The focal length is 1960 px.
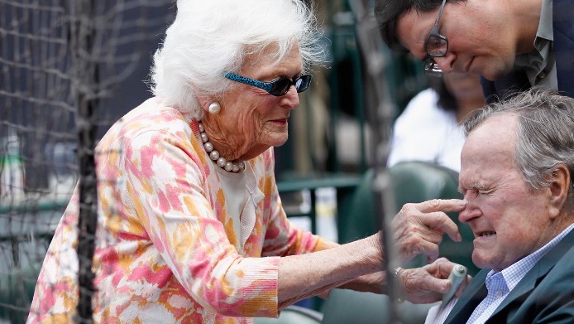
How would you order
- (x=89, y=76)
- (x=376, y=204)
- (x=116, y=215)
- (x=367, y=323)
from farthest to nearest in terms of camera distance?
(x=367, y=323) → (x=116, y=215) → (x=89, y=76) → (x=376, y=204)

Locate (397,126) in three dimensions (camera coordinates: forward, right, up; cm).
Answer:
(779, 44, 14)

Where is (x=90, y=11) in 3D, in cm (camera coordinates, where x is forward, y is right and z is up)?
(331, -33, 25)

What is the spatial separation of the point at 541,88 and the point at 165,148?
45.0 inches

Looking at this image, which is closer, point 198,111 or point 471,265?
point 198,111

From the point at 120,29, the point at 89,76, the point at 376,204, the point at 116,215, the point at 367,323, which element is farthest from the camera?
the point at 120,29

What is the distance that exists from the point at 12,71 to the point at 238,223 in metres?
2.46

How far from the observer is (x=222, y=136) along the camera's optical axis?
14.5 feet

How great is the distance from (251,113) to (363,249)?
579mm

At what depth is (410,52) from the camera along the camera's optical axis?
5.04m

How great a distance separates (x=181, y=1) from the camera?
4507mm

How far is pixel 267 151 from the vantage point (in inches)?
191

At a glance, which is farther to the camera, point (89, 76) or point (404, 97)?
point (404, 97)

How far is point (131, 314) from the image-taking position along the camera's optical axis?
422 cm

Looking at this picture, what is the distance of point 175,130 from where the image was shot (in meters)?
4.19

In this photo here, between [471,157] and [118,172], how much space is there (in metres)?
0.80

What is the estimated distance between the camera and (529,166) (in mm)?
4240

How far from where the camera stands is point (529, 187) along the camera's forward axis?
425 centimetres

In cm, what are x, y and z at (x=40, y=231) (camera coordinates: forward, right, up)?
(685, -86, -24)

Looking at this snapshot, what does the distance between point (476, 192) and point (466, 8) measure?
588mm

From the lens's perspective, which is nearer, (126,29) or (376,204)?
(376,204)

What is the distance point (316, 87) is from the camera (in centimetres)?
944

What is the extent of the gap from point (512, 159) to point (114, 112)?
400 centimetres
